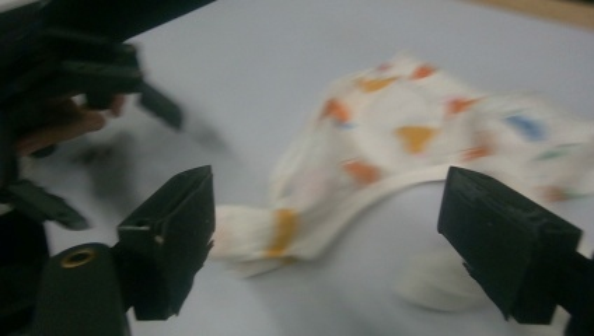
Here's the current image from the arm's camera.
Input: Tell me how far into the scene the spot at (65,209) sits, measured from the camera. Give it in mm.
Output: 170 mm
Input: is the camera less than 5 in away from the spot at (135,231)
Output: Yes
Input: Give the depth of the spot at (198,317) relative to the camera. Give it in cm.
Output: 18.4 cm
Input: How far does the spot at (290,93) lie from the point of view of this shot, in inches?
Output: 12.2 in
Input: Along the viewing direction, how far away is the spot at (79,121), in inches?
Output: 9.9 in
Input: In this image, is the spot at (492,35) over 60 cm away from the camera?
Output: No
